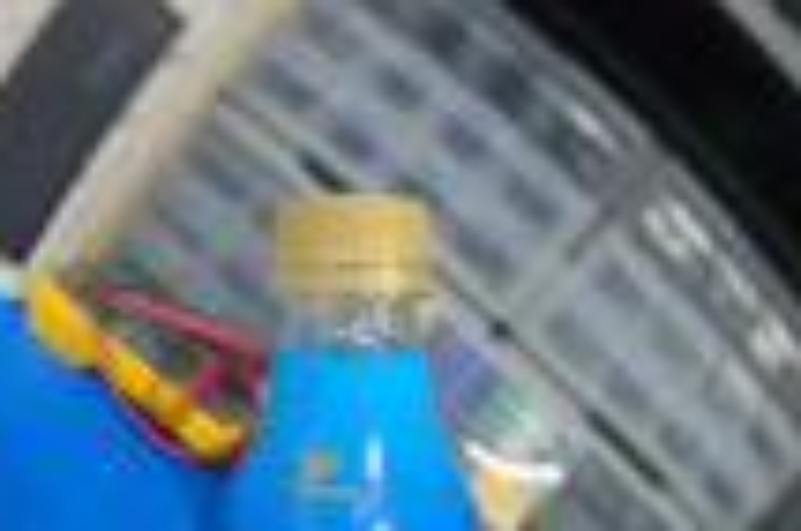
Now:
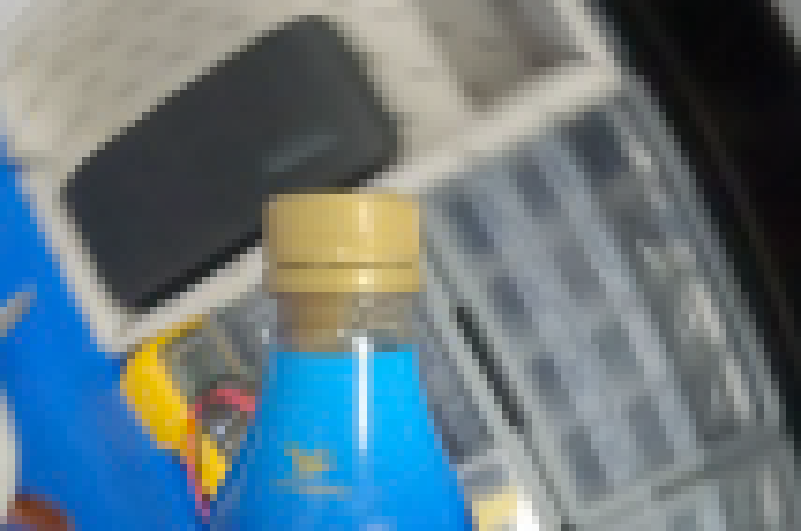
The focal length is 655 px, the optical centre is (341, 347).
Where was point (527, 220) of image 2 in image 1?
[333, 62]
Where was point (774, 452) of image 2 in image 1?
[662, 173]
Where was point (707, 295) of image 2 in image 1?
[522, 59]
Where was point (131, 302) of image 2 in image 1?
[16, 254]
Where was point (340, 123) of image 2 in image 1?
[133, 26]
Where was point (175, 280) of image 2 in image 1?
[41, 216]
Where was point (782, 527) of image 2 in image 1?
[716, 249]
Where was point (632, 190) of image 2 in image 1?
[410, 1]
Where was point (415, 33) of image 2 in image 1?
out of view
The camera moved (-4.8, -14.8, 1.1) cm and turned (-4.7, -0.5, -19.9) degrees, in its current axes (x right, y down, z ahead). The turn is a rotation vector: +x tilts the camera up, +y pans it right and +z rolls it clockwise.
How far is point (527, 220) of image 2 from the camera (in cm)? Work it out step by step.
Match in image 1: (333, 62)
Lens distortion: too large to triangulate
Estimated depth ≈ 41.8 cm
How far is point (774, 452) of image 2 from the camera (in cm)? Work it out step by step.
Match in image 1: (662, 173)
Lens distortion: too large to triangulate
Estimated depth ≈ 39.9 cm
